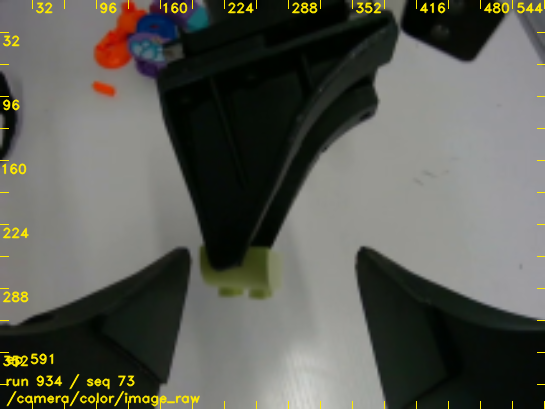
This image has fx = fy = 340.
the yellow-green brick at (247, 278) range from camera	15.4 cm
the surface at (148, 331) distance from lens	10.1 cm
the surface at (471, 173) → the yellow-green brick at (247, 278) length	34.8 cm
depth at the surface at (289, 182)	18.1 cm
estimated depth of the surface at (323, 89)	13.5 cm
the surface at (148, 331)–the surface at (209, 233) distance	5.3 cm
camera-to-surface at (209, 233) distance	14.5 cm
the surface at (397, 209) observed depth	37.4 cm
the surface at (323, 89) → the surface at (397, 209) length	27.0 cm
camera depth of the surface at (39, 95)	39.6 cm
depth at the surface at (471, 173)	39.3 cm
